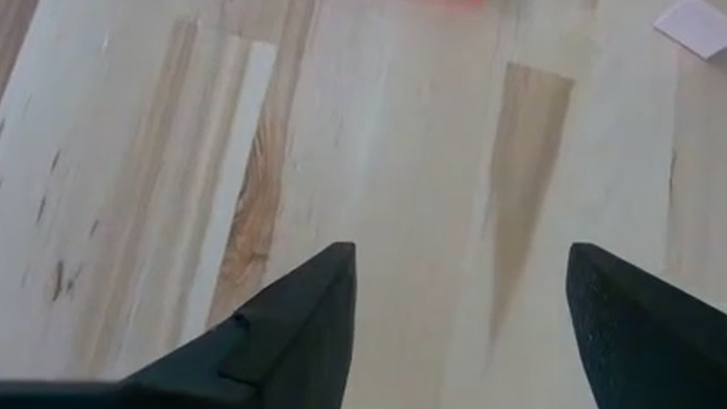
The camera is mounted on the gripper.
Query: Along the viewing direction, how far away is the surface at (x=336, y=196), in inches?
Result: 8.8 in.
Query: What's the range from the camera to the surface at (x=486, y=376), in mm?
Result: 220 mm.
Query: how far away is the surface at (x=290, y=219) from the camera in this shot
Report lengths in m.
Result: 0.221 m.
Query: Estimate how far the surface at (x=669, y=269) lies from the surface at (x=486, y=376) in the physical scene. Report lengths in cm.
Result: 9.3 cm.
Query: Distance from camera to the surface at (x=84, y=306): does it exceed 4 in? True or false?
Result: True.
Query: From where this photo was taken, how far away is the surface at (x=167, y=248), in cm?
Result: 21.4 cm.
